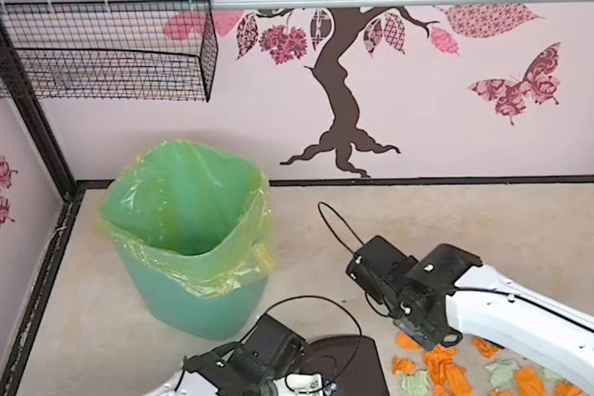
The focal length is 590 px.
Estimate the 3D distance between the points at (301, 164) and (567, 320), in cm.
79.3
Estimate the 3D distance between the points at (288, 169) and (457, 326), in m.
0.713
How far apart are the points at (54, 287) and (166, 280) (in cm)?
37.4
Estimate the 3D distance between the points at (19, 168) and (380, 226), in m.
0.688
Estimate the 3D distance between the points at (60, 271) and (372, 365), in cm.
60.5
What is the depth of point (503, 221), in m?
1.175
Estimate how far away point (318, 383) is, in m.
0.787
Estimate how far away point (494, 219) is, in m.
1.172
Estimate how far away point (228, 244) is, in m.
0.805
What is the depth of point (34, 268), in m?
1.155
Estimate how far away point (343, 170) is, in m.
1.257
